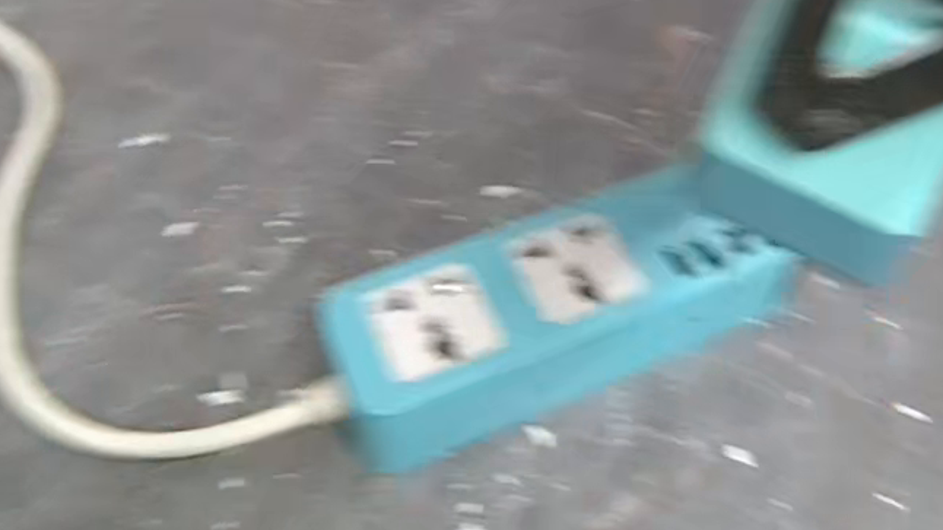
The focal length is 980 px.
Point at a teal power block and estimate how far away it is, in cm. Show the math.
Location: (454, 358)
Opposite edges: (523, 221), (593, 391)
Size in pixels = sqrt((593 - 523)^2 + (391 - 221)^2) = 184 px
True size: about 5.7 cm
Depth = focal length * true size / size in pixels = 980 * 5.7 / 184 = 30.4 cm
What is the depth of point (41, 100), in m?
0.42
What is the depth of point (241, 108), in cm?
42.0
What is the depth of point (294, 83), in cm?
43.2
